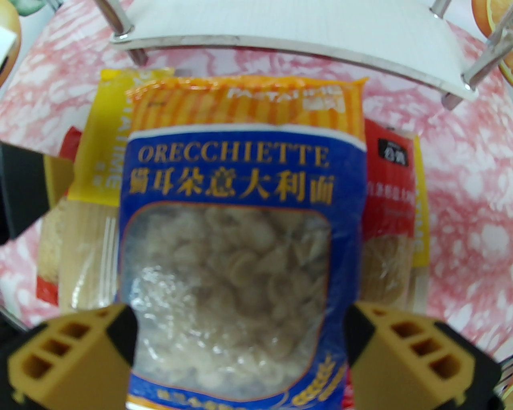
Prompt: Distance from the end of the fingers to the blue bag at pixel [228, 260], please. Answer in millimetres.
Response: Around 53 mm to the blue bag at pixel [228, 260].

